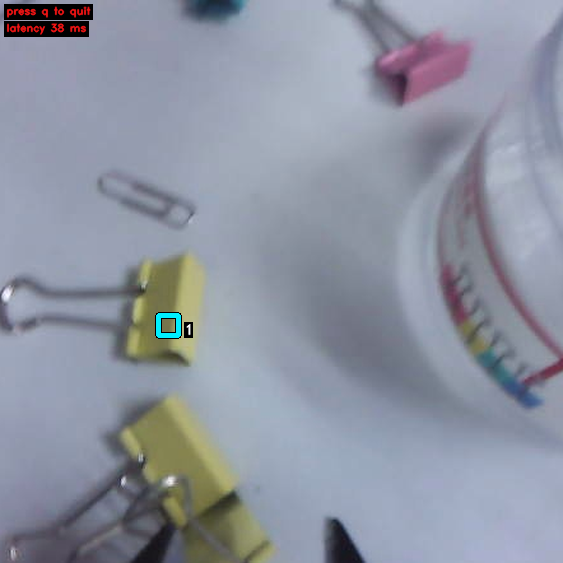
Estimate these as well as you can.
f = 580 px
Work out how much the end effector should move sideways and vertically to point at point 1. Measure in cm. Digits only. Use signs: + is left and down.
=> (2.6, -0.8)
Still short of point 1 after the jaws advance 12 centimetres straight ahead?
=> No
